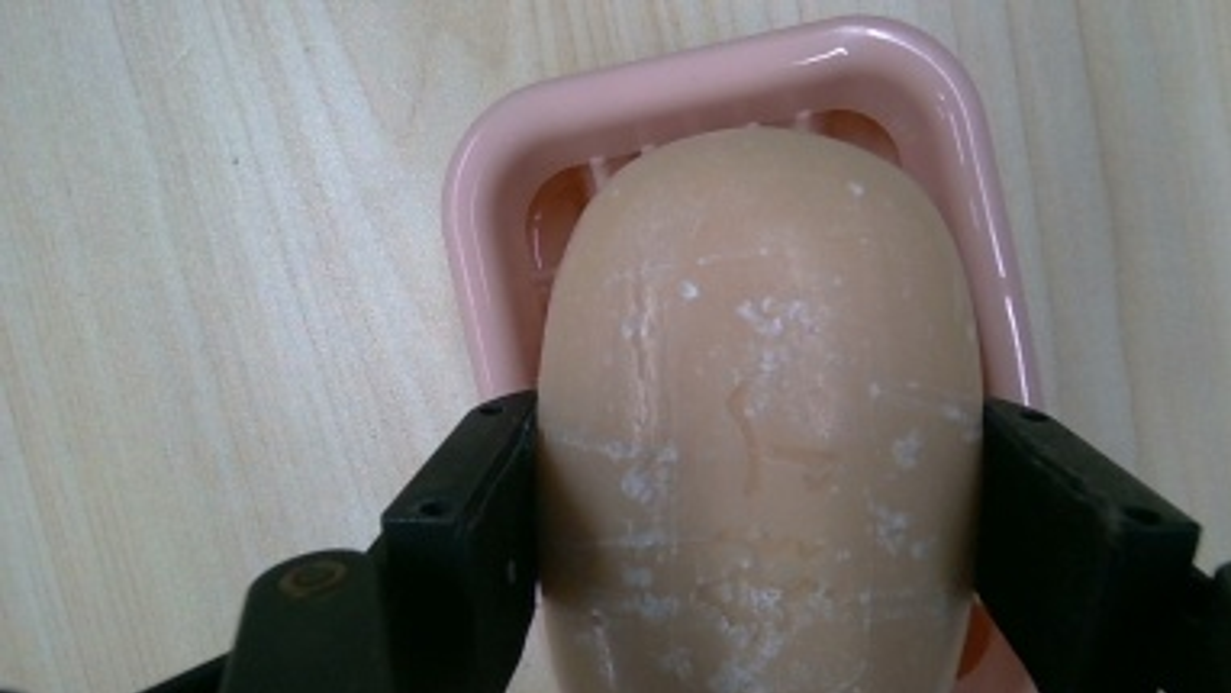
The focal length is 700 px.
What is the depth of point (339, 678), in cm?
5.3
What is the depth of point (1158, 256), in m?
0.140
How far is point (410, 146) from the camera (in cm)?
13.8
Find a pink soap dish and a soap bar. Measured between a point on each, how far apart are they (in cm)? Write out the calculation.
Pink soap dish: at (852, 78), depth ≈ 10.7 cm
Soap bar: at (762, 385), depth ≈ 7.4 cm
Gap across the image ≈ 5.0 cm
Depth gap = 10.7 - 7.4 = 3.3 cm
Straight-line distance = √(gap across the image² + depth gap²) = √(5.0² + 3.3²) = 6.0 cm
